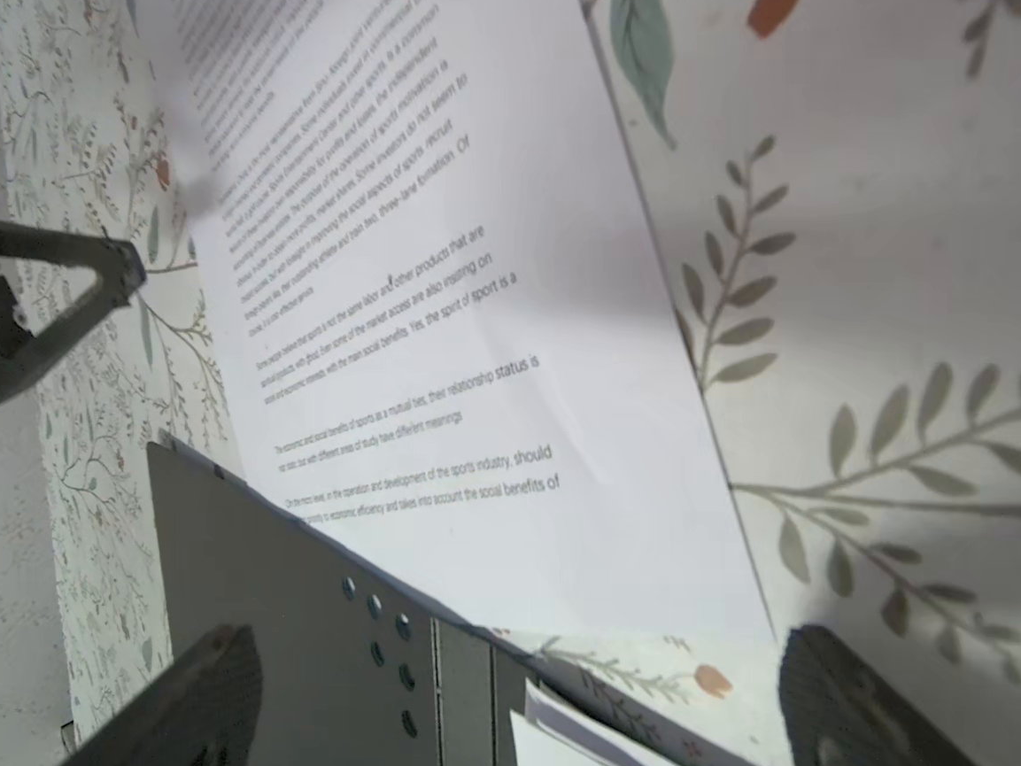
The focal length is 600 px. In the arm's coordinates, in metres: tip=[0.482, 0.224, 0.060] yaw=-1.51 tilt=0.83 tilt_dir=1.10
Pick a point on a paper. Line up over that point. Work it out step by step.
Paper: at (465, 404)
Going straight down, the gripper lands at: (639, 573)
Error right in the image ≈ -0.051 m
Error up in the image ≈ 0.026 m
Image right, in the arm's axes = (cos(yaw), sin(yaw)) = (cos(-1.51), sin(-1.51)) = (0.061, -0.998)
Image up, in the arm's axes = (-sin(yaw), cos(yaw)) = (0.998, 0.061)
Move = error right × image right + error up × image up = -0.051 × (0.061, -0.998) + 0.026 × (0.998, 0.061) = (0.023, 0.052) m
New position = tip + move = (0.482, 0.224) + (0.023, 0.052) = (0.505, 0.276) m
Distance to move = √(0.023² + 0.052²) = 0.057 m
Lined up before the move (within 0.02 m)? 0.057 ≥ 0.02, so no
